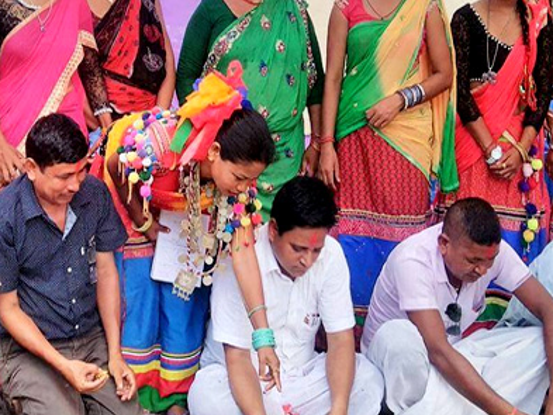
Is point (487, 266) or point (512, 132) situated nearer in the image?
point (487, 266)

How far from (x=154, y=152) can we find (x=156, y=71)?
721 mm

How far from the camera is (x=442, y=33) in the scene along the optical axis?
14.1ft

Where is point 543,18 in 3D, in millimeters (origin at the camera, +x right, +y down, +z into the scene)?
(1156, -816, 4459)

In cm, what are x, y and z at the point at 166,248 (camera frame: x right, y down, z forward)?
(-42, 16, 387)

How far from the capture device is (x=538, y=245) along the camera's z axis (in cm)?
464

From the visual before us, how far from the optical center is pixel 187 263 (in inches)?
150

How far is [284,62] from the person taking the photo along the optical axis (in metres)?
4.15

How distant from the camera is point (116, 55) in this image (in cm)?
409

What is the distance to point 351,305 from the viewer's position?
3.68 metres

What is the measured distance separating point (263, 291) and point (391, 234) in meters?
0.90

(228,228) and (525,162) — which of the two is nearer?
(228,228)

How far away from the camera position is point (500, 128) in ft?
14.5

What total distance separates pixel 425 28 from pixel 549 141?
0.88m

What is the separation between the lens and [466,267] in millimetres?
3657

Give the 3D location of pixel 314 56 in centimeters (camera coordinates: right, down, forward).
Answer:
(16, -64, 435)

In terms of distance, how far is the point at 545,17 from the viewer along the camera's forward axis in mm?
4471

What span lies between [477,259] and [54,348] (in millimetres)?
1545

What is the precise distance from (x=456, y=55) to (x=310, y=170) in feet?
2.61

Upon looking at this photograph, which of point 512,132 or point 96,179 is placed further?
point 512,132

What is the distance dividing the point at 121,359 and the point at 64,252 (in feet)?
1.49
